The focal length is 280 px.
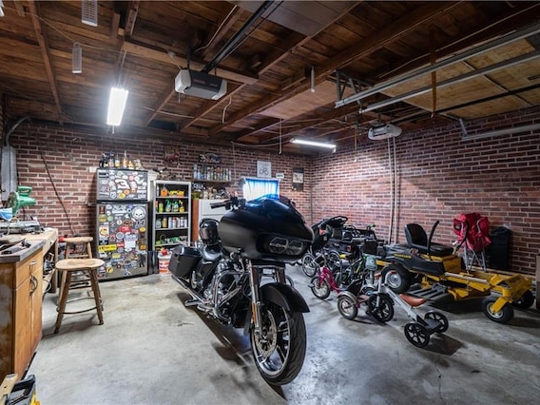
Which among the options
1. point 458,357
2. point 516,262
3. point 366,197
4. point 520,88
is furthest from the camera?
point 366,197

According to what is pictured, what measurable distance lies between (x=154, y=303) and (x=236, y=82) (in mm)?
2956

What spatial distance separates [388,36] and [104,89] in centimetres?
356

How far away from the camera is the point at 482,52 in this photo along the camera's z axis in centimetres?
223

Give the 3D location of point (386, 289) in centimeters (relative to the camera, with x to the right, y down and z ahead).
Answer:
(126, 95, 304)

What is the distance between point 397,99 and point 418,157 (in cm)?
256

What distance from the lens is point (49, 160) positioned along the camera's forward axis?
4487 mm

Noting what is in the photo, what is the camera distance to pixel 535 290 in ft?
12.2

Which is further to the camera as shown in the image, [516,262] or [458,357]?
[516,262]

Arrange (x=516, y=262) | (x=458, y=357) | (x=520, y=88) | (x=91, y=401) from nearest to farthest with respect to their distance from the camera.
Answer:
(x=91, y=401) → (x=458, y=357) → (x=520, y=88) → (x=516, y=262)

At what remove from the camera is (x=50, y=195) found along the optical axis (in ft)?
14.7

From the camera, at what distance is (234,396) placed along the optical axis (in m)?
1.85

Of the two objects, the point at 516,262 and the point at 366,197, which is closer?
the point at 516,262

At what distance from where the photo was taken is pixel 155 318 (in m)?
3.06

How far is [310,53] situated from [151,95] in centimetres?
240

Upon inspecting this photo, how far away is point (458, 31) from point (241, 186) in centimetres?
481

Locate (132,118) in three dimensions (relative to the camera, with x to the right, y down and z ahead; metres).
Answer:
(-2.51, -1.53, 4.95)

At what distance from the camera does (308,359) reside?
234cm

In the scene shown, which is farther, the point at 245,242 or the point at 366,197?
the point at 366,197

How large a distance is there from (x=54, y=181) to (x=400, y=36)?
5.29 metres

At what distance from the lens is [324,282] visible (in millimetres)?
3778

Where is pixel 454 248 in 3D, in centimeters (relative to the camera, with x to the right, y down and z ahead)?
(296, 74, 453)

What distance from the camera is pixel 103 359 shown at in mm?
2221
